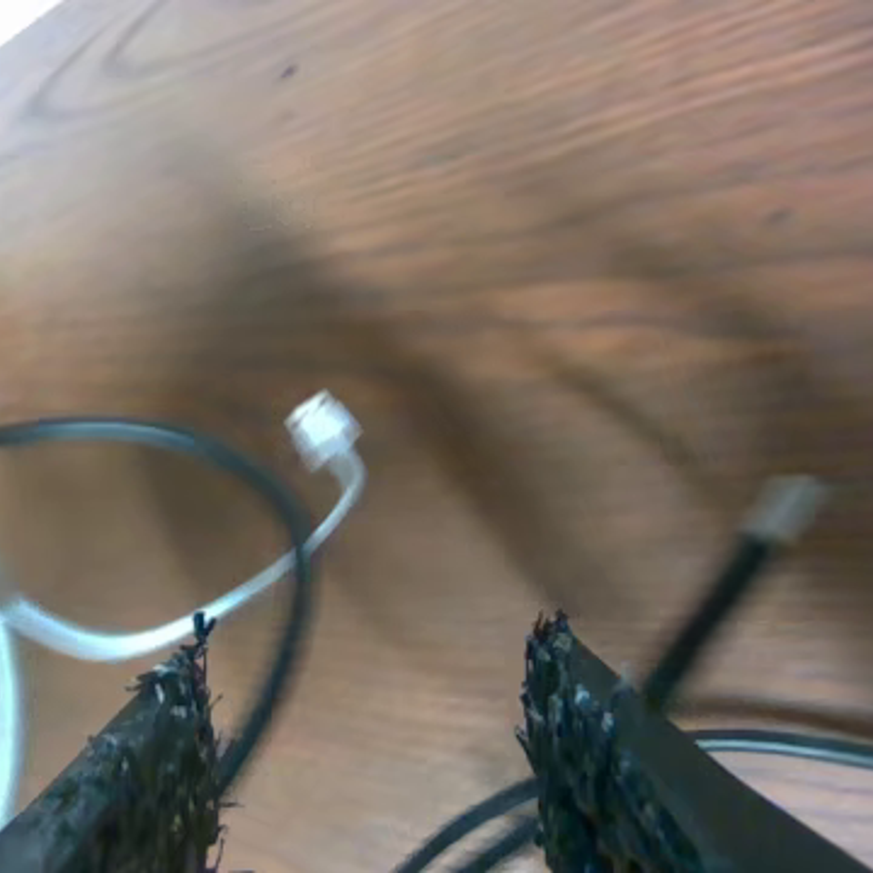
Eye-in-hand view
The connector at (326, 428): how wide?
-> 2.2 cm
